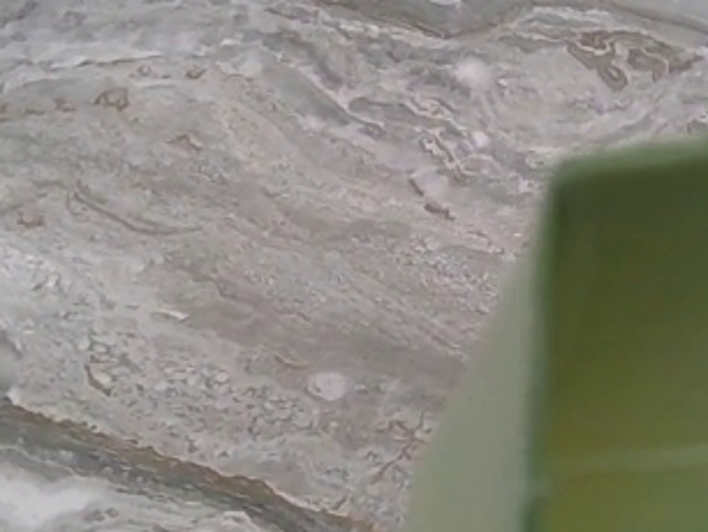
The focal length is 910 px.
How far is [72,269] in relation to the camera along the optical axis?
11.20 inches

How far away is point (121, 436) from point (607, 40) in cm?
26.6

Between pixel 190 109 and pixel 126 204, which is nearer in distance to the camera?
pixel 126 204

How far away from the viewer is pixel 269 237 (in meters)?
0.294

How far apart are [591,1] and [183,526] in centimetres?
30.8

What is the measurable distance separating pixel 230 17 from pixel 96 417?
22.2cm

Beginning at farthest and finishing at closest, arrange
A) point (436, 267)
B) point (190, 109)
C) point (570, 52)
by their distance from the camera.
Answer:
point (570, 52), point (190, 109), point (436, 267)

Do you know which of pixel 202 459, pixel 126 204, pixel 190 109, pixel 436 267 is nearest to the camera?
pixel 202 459

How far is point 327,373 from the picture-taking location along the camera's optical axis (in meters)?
0.251

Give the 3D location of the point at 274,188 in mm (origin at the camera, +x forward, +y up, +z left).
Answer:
(313, 26, 27)

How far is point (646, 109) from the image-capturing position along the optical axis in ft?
1.137

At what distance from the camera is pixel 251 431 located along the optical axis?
9.34 inches

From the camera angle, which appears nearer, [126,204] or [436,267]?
[436,267]

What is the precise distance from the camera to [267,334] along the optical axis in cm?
26.3

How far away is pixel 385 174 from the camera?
1.042 ft

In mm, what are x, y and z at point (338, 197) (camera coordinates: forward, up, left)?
(309, 23, 5)

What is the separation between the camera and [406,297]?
273 millimetres

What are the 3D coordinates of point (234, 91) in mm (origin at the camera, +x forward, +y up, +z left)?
(359, 68, 46)

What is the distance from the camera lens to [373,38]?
0.390 m

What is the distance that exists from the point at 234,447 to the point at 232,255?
7.4cm

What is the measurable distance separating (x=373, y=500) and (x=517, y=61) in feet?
0.716

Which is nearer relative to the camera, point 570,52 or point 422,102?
point 422,102

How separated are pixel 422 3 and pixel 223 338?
0.217 meters
